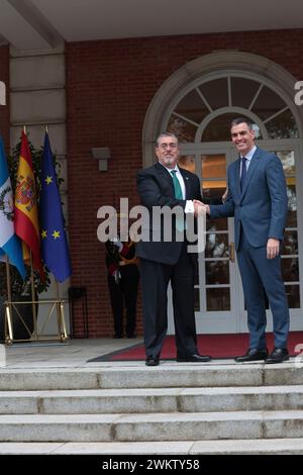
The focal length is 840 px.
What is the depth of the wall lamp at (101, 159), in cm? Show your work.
Edges: (100, 147), (100, 171)
Actual size ≈ 33.3 cm
Apparent size = 171 − 147 = 24 px
Depth = focal length × actual size / apparent size = 840 × 33.3 / 24 = 1165.5 cm
